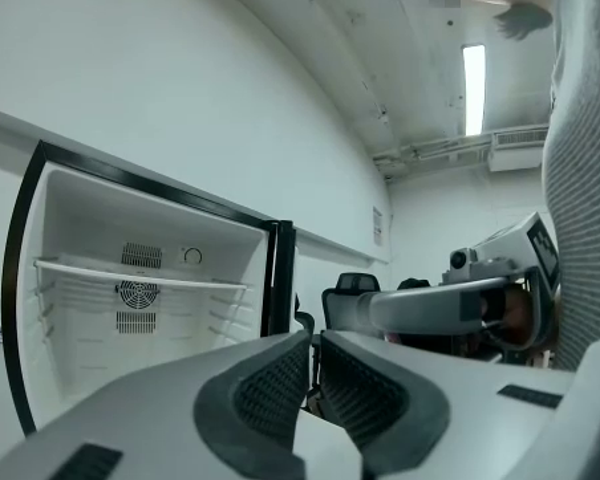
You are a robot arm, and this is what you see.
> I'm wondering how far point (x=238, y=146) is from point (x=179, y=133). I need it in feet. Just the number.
1.1
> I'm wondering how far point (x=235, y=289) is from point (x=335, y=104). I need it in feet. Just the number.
7.6
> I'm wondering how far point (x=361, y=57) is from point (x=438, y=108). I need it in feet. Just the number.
3.6
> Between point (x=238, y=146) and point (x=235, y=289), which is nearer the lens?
point (x=235, y=289)
